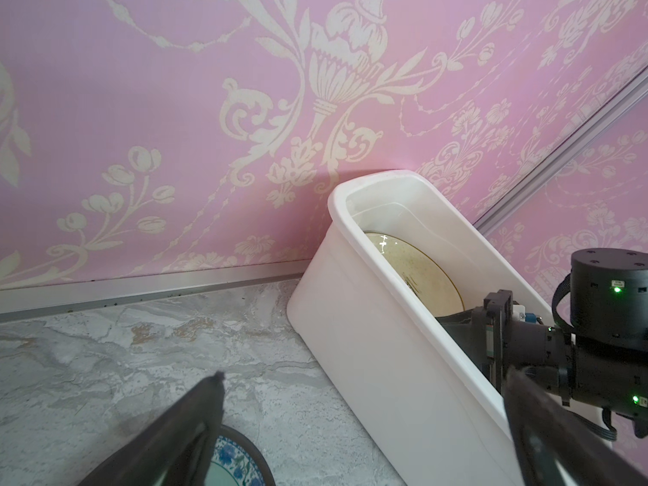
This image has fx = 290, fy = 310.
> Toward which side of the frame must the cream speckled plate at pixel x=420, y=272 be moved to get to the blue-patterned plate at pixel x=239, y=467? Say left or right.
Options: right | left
left
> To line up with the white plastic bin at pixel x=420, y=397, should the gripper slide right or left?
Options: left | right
right
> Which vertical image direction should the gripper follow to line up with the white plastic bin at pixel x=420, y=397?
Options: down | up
down
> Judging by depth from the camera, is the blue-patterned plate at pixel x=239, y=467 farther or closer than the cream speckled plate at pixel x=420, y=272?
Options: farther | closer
closer
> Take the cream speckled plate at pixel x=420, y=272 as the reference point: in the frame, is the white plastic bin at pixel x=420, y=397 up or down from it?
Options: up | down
down
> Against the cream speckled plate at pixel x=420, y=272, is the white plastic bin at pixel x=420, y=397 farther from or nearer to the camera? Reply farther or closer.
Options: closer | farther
closer
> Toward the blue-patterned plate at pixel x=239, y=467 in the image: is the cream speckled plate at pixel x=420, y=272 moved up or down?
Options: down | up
down
